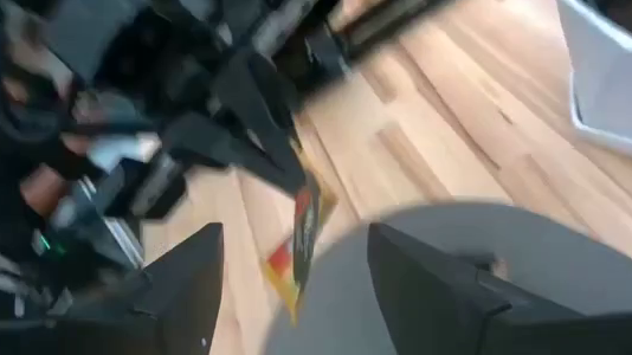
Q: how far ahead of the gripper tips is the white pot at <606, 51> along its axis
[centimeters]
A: 17.3 centimetres.
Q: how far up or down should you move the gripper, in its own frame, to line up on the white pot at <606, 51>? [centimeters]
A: Up: 4.3 centimetres.
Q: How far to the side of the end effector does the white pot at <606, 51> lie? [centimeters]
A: Right: 22.1 centimetres.
